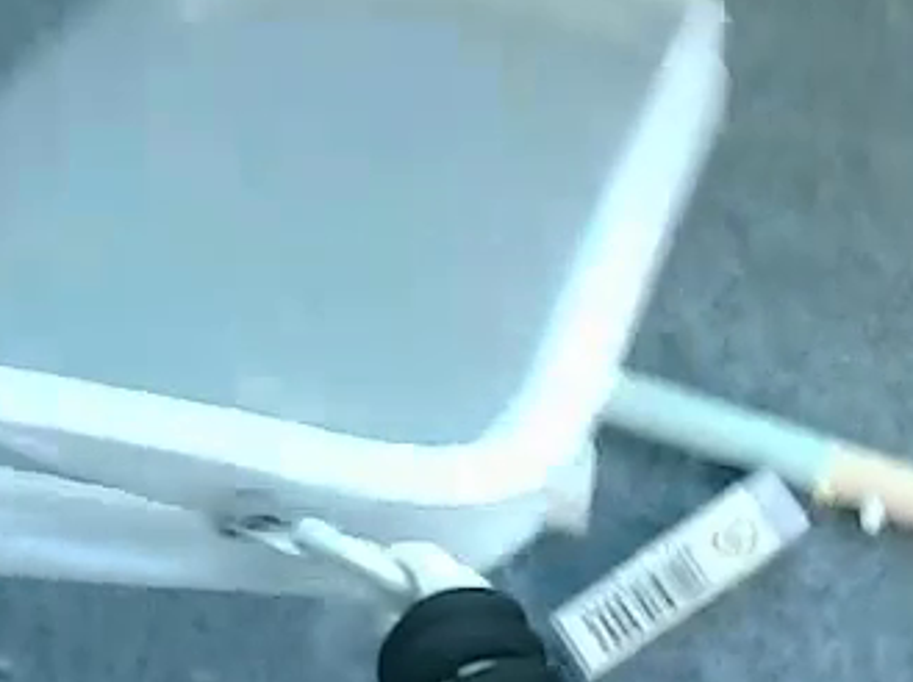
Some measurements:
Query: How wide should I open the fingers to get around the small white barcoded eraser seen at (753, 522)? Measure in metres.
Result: 0.018 m.
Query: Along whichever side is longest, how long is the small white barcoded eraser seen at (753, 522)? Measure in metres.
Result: 0.060 m.
